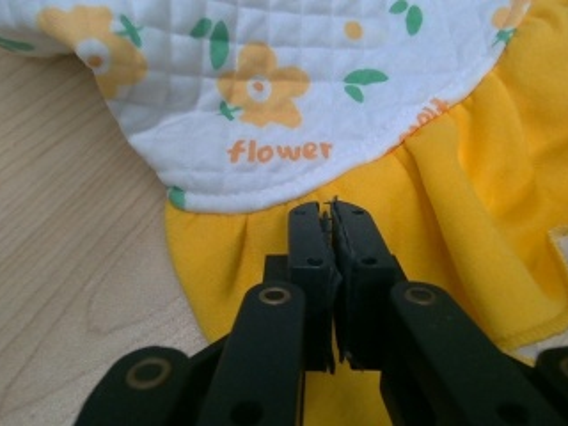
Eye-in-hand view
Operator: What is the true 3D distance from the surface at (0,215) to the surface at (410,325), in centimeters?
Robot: 12.5 centimeters
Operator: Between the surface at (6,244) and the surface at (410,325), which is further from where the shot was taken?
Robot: the surface at (6,244)
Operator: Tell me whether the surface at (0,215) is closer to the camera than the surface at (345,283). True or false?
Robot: false
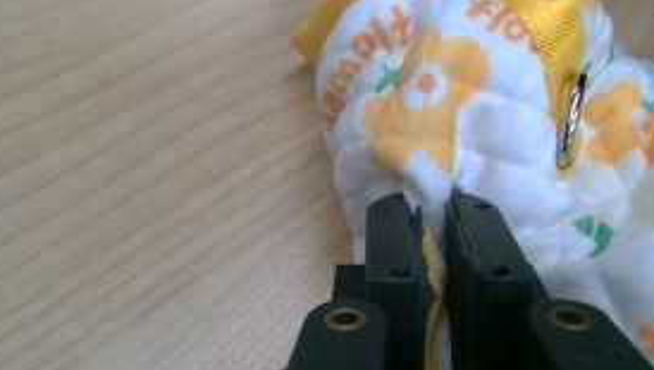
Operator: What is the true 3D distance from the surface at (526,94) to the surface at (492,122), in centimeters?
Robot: 0.8 centimeters
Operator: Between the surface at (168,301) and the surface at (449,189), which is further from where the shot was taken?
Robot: the surface at (168,301)
